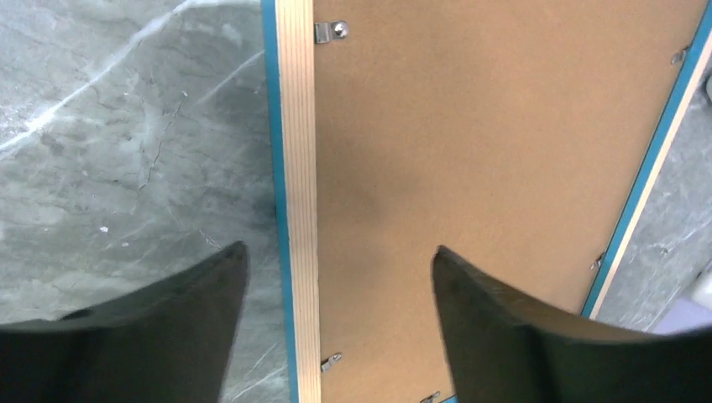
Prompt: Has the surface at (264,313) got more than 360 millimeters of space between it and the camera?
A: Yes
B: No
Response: B

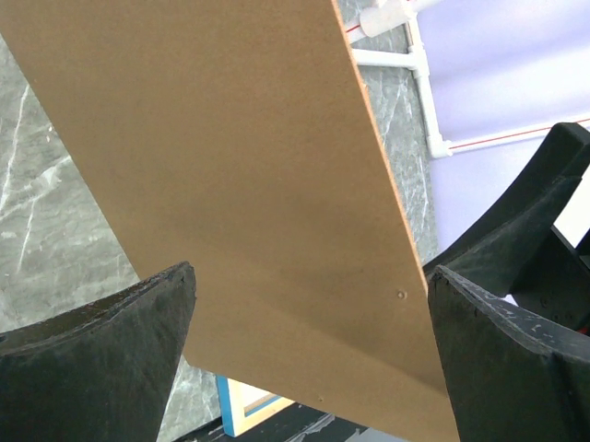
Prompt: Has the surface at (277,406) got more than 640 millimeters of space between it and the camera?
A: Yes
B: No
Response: B

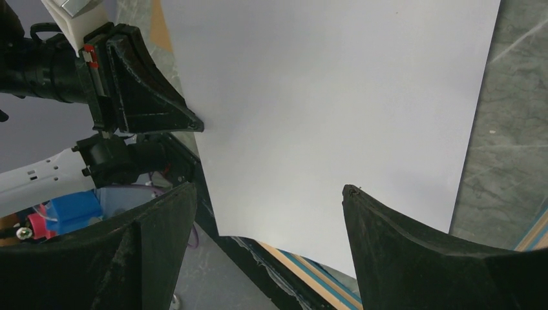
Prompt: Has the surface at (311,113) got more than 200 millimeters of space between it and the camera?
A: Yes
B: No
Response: A

